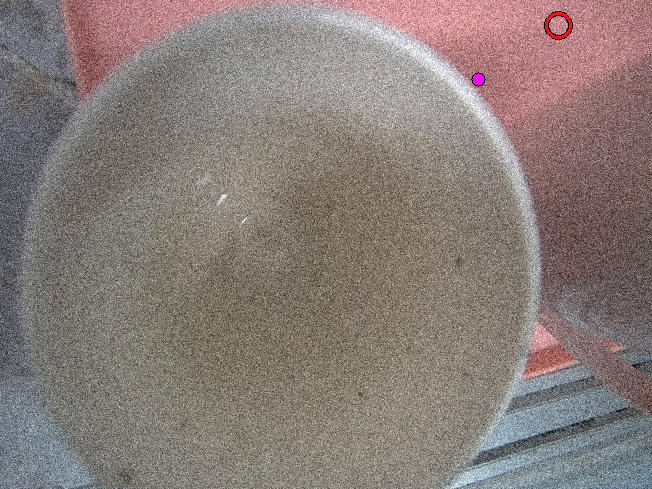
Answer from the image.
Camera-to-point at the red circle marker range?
16.8 centimetres
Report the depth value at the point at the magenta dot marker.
15.9 centimetres
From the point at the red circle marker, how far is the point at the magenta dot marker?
5.9 centimetres
